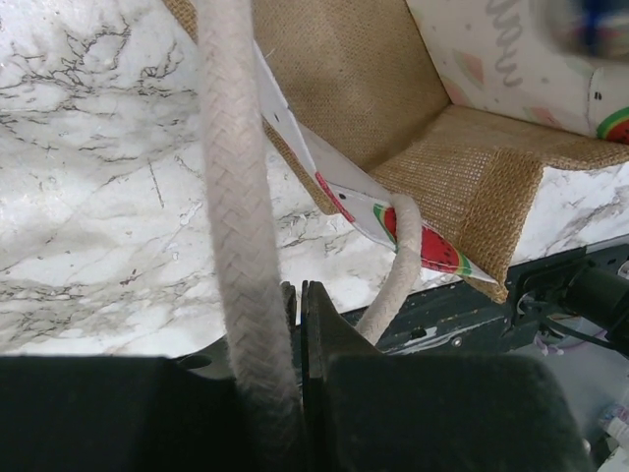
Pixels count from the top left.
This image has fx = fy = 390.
- The bag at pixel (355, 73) left of the gripper? (Y/N)
- N
- How far in the gripper's pointing direction does the bag lie beyond the fingertips? (in centimetres)
- around 17.0 centimetres
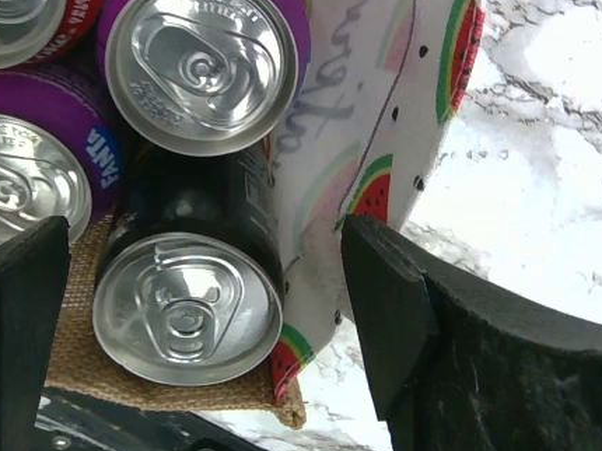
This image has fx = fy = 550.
- The purple Fanta can at pixel (21, 146) left of the gripper? (Y/N)
- Y
- How far in the gripper's pointing direction does the purple Fanta can at pixel (21, 146) lie beyond the fingertips? (in centimetres)
- around 2.4 centimetres
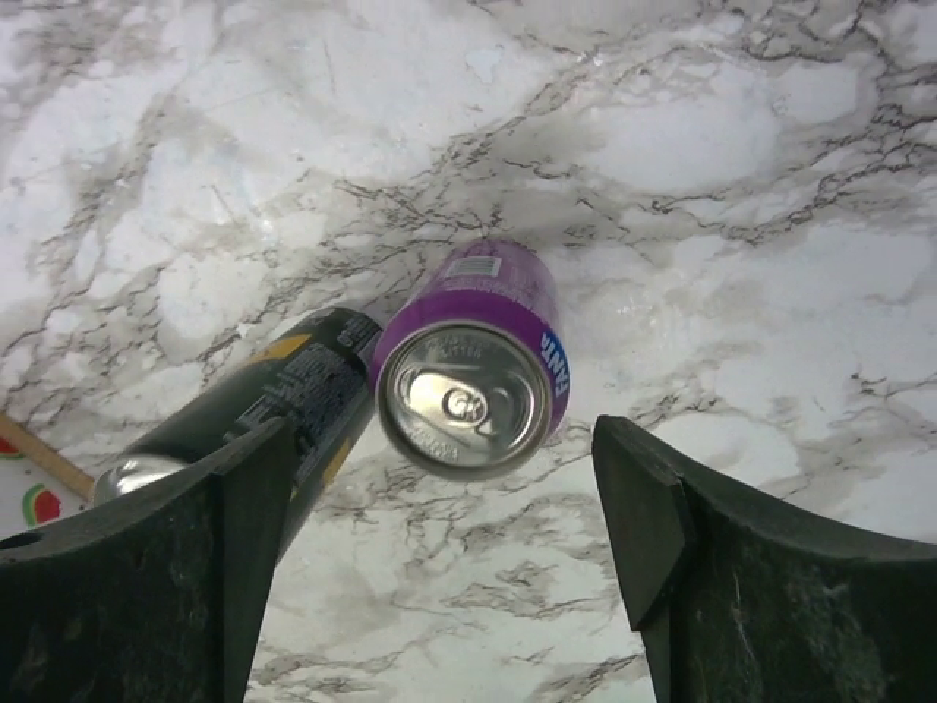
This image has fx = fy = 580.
- How far in the gripper's pointing direction does the purple Fanta can lie beyond the fingertips? (in centimetres)
- around 2.4 centimetres
